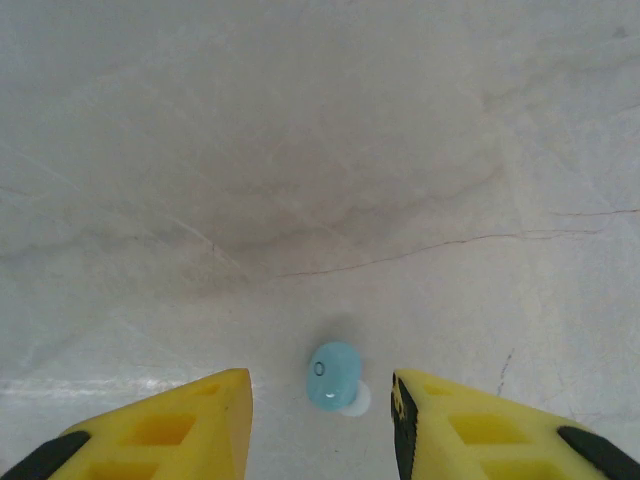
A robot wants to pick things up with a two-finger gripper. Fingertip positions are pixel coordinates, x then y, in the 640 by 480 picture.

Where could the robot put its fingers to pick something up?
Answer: [[272, 394], [386, 340]]

